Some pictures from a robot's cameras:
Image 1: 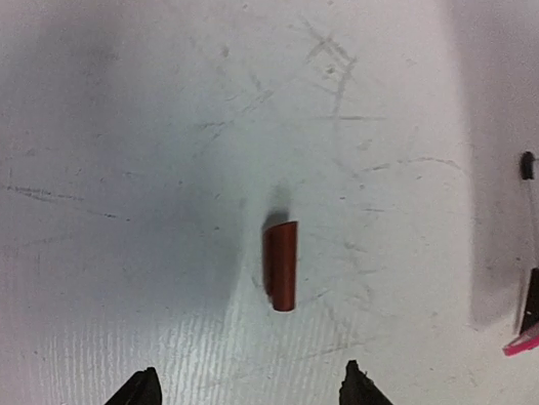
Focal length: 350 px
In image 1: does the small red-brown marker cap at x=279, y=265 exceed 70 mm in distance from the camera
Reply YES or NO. YES
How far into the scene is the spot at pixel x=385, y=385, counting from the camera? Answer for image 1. 194 mm
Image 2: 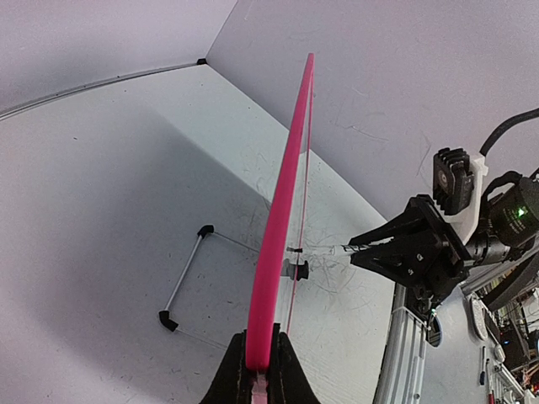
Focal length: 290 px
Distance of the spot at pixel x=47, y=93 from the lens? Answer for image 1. 125 mm
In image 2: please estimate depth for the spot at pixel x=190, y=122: 532 mm
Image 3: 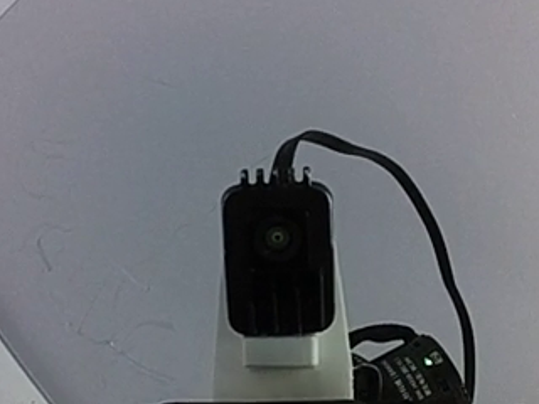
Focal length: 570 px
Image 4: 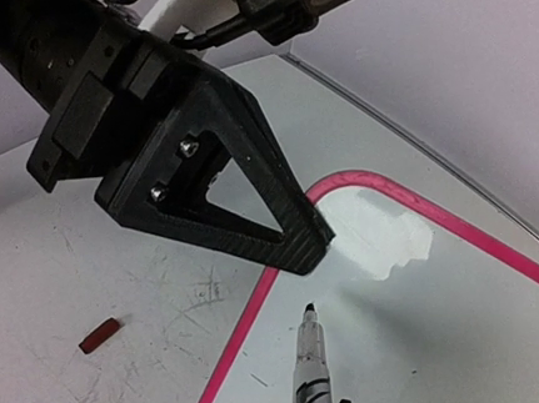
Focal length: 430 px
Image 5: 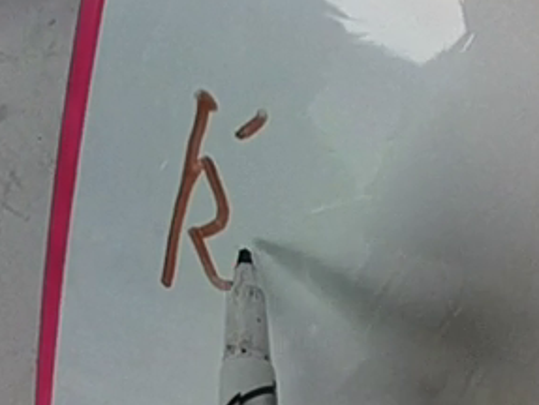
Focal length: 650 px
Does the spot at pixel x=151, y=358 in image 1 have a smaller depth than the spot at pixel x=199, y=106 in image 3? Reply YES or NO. YES
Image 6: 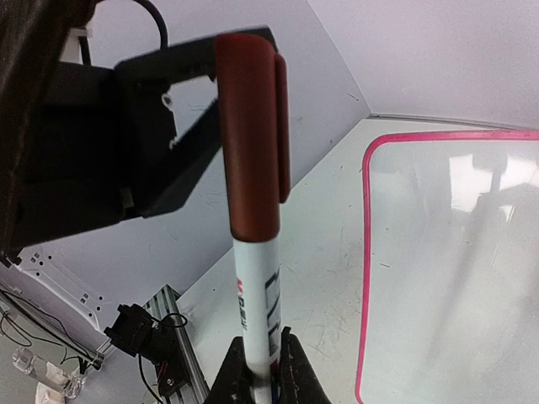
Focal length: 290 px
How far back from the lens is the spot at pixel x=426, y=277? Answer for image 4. 146 mm
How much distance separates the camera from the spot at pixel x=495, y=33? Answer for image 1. 240 mm
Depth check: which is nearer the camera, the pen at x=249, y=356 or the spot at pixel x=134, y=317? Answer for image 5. the pen at x=249, y=356
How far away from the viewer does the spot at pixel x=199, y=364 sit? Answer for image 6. 472 mm
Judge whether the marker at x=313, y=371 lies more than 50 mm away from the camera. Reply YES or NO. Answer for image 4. YES
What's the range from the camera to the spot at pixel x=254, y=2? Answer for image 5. 129 mm
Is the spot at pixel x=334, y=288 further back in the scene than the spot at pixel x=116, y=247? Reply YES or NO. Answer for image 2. YES
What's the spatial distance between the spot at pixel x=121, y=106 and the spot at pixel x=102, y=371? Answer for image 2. 424 mm
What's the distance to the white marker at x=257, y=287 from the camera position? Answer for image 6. 63 mm
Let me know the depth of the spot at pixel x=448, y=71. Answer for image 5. 120 mm
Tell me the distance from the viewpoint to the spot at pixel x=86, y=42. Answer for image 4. 158 mm
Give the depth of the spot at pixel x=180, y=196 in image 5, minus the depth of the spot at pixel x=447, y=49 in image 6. -293 mm
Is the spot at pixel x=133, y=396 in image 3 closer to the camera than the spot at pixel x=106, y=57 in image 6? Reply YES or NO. NO
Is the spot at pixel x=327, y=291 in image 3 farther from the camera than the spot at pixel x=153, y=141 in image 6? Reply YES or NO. YES
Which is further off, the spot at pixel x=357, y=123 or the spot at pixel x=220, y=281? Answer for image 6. the spot at pixel x=357, y=123
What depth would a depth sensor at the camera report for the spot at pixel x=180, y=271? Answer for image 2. 336 mm
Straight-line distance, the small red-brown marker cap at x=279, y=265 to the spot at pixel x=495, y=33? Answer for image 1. 276 mm
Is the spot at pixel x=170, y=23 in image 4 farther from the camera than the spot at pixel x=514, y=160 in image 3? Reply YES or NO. NO
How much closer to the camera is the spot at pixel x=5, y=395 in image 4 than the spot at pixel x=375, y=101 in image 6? 459 mm
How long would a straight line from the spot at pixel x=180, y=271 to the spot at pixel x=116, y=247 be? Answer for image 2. 84 mm
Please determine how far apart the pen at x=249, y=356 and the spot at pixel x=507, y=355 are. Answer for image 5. 62 mm
